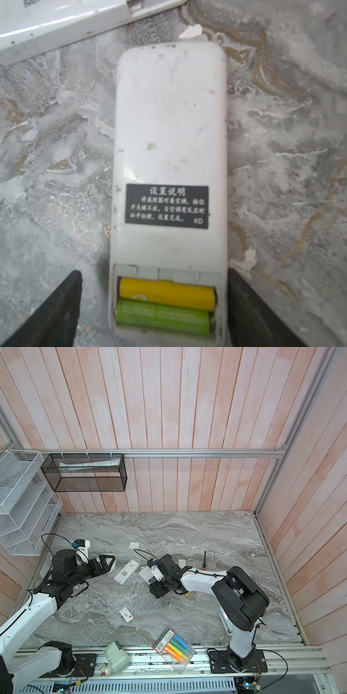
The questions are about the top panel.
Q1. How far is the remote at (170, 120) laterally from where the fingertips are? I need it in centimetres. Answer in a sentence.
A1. The side offset from the fingertips to the remote at (170, 120) works out to 1 cm right.

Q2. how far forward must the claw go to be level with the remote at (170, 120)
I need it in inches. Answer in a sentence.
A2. In the pointing direction, the distance still to close between the jaws and the remote at (170, 120) is 1 in.

